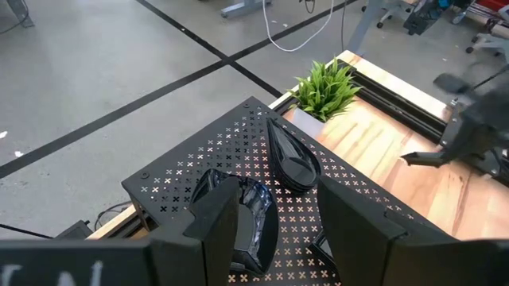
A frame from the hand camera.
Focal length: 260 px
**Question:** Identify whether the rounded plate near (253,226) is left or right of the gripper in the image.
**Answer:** left

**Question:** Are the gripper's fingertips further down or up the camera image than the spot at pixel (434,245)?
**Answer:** up

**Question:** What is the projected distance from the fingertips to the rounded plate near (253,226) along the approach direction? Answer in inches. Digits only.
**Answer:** 4.4

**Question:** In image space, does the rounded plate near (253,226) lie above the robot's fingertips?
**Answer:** no

